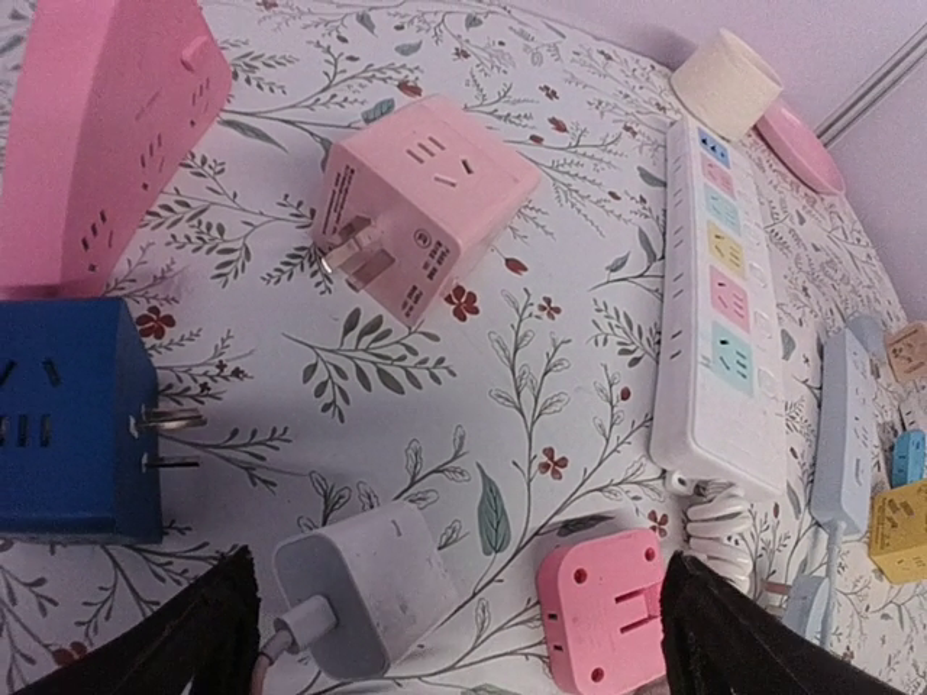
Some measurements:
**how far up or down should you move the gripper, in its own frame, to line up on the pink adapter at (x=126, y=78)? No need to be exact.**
up by 111mm

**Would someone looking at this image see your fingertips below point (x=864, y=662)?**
no

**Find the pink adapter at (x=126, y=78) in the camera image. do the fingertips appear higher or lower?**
lower

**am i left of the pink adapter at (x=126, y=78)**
no

